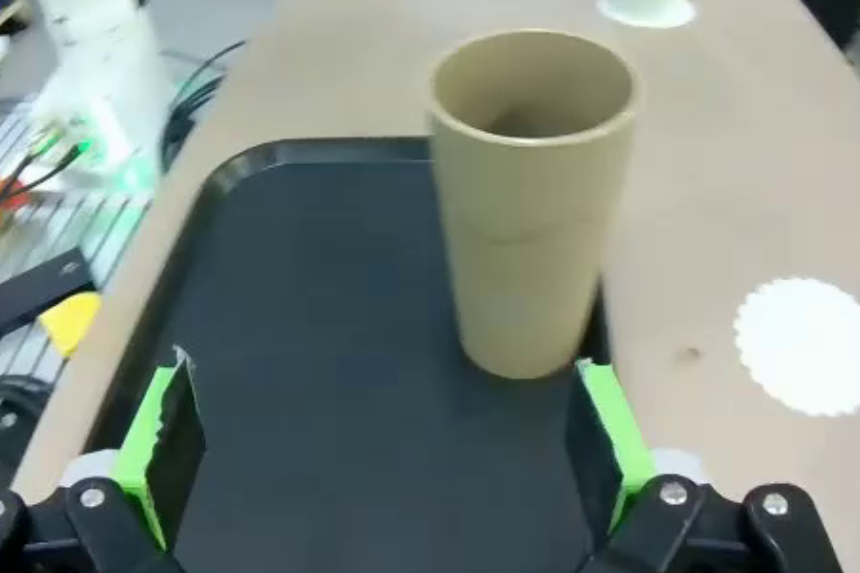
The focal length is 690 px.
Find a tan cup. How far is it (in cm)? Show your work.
Position in the image: (533, 107)
Endpoints: (438, 185), (611, 221)
Apparent size = sqrt((611 - 438)**2 + (221 - 185)**2) = 177 px
Actual size ~ 7.3 cm
Distance from the camera = focal length * actual size / apparent size = 690 * 7.3 / 177 = 28.5 cm
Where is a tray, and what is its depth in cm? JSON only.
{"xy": [377, 473], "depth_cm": 31.0}
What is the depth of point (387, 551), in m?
0.277
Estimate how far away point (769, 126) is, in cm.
48.1
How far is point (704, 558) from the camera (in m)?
0.085
